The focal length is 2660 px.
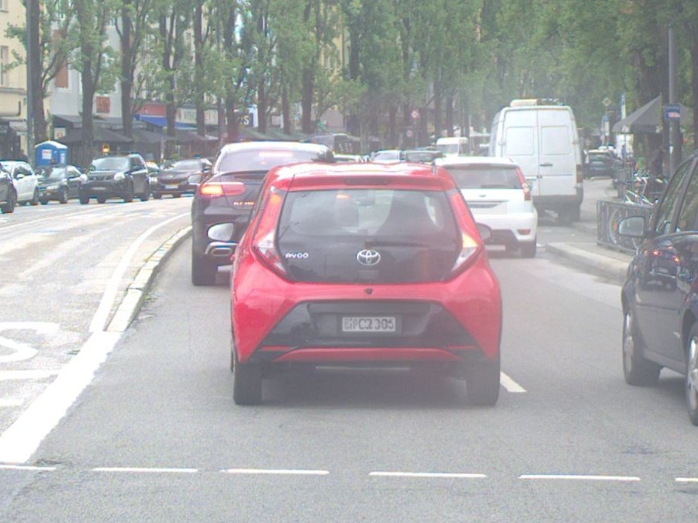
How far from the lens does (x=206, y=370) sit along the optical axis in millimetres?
18694

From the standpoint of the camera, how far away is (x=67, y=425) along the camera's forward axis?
49.2 ft

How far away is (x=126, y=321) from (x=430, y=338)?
8.49m

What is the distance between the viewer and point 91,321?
77.3ft

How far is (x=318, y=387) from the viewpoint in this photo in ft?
51.4

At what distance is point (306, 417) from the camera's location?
15.4 metres

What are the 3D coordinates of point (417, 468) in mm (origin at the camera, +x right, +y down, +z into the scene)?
(335, 1010, 13095)

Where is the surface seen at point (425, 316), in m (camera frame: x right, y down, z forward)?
(0.44, 0.31, 15.27)

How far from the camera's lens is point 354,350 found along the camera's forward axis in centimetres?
1519

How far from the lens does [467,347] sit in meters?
15.4

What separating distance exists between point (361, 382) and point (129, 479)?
333 cm

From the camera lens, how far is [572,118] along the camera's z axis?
188ft

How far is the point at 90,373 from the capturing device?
18467 mm

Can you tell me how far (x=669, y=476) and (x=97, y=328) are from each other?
10569mm

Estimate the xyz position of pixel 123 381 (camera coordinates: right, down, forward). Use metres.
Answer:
(-1.51, 0.80, 17.77)
